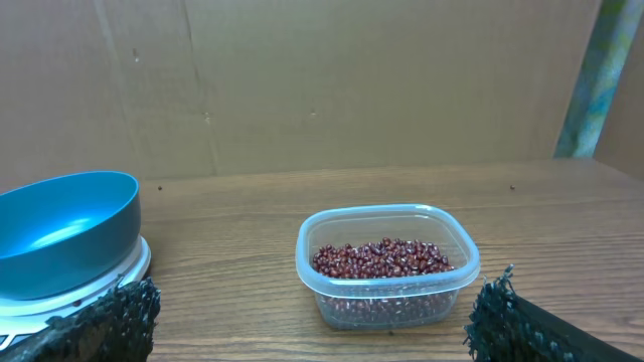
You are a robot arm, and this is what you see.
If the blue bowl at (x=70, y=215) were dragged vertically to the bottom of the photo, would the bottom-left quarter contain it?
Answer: Yes.
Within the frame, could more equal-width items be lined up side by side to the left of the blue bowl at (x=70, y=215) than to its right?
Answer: No.
